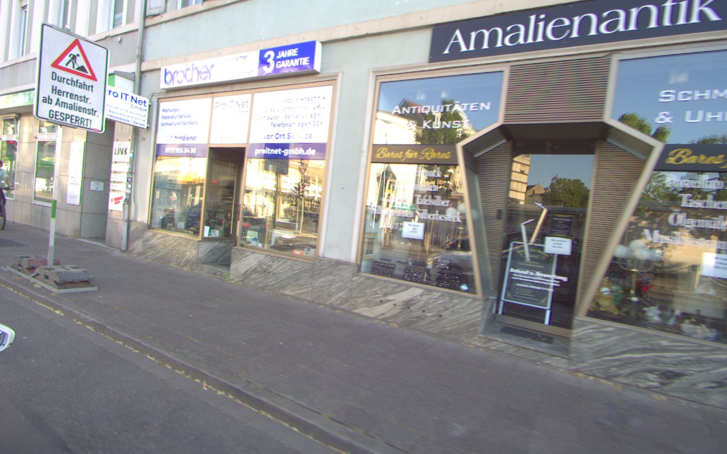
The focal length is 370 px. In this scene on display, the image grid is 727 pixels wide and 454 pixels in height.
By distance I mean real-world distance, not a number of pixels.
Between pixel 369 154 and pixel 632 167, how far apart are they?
3234mm

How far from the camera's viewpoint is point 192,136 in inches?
289

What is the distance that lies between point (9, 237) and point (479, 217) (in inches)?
420

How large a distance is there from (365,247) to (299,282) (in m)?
1.19

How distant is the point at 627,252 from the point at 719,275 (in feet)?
2.88

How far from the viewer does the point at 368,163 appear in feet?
17.5

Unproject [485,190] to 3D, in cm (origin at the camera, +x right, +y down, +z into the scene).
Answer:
(169, -63, 523)

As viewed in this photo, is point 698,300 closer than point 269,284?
Yes

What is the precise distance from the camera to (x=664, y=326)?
4214mm

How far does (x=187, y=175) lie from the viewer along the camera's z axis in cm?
910

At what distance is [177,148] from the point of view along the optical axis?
7579mm

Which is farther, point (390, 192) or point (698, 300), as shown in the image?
point (390, 192)

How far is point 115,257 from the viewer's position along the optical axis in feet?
25.2

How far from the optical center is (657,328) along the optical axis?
3802mm

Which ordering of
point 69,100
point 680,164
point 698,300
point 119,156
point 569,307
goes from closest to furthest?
point 680,164 < point 698,300 < point 69,100 < point 569,307 < point 119,156

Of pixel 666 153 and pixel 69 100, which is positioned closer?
pixel 666 153

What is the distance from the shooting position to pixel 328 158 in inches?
223

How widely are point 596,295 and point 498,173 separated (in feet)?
6.44

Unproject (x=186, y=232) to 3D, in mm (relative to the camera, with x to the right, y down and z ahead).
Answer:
(-3692, -100, 7743)

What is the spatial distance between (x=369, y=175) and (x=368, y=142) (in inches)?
17.6

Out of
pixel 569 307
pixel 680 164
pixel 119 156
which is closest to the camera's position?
pixel 680 164

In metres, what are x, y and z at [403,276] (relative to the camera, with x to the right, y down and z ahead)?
(0.60, 0.60, 5.89)

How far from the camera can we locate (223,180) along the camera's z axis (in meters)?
9.85
